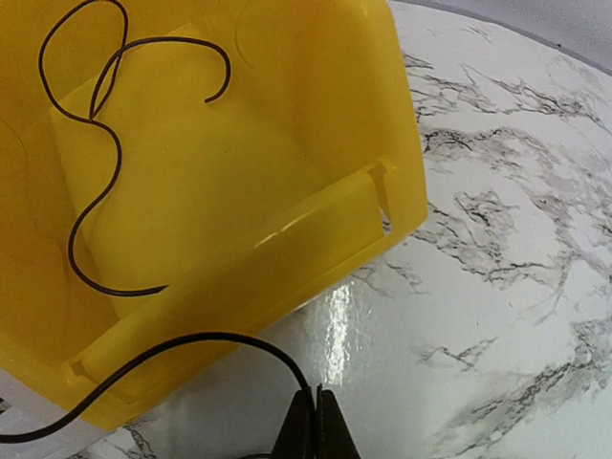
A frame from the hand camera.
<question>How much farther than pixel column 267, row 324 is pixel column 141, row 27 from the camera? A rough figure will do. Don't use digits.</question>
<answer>forty-eight millimetres</answer>
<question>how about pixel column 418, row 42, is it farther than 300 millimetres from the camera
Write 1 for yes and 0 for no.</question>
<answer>0</answer>
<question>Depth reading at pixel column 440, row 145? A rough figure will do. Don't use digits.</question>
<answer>one hundred thirty-nine millimetres</answer>
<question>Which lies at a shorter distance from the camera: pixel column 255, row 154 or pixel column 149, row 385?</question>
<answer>pixel column 149, row 385</answer>
